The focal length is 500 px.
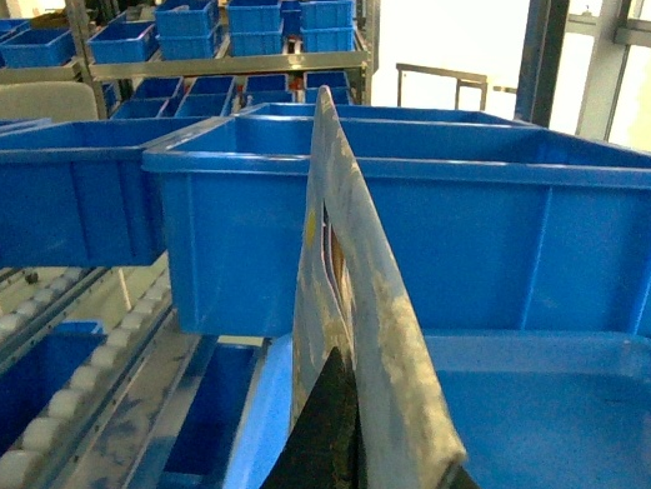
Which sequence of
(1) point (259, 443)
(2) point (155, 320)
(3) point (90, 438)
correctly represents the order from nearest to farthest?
(1) point (259, 443)
(3) point (90, 438)
(2) point (155, 320)

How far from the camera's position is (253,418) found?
326 millimetres

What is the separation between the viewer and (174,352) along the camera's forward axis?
0.474 meters

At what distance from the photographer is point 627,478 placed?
1.094 feet

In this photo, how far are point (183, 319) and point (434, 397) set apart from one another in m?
0.400

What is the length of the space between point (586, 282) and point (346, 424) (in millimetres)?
411

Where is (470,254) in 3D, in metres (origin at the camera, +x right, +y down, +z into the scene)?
(0.119, 0.009, 0.415)

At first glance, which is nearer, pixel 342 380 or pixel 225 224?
pixel 342 380

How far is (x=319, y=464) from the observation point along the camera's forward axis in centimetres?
6.7

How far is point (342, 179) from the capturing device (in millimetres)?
109

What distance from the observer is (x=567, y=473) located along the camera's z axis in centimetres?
33.7

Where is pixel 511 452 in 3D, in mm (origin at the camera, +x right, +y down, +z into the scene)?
(130, 145, 351)

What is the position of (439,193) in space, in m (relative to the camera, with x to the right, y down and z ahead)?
(0.089, -0.040, 0.395)

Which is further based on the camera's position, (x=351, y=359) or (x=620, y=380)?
(x=620, y=380)

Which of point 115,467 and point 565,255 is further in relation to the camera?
point 565,255

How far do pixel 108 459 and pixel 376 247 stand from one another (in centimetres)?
35.6

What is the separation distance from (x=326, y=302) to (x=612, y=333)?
16.11 inches

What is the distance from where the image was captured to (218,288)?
0.422 meters

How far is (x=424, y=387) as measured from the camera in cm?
6.1

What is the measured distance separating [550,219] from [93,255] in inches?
22.54

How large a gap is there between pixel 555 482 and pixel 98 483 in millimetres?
309

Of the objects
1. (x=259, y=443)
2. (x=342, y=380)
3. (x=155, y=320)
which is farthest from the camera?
(x=155, y=320)

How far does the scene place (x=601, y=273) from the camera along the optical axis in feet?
1.383
